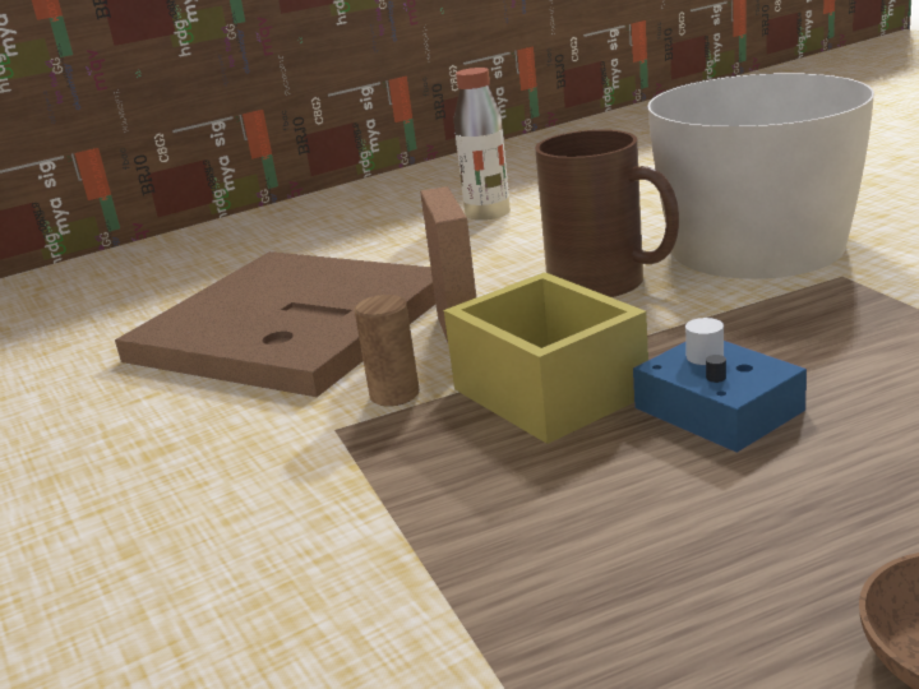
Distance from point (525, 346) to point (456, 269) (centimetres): 11.7
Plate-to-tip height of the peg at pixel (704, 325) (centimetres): 2.1
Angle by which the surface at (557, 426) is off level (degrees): 90
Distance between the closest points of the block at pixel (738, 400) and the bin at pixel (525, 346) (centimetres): 0.5
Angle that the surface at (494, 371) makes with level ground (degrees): 90
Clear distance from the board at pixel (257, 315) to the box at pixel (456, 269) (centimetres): 1.6
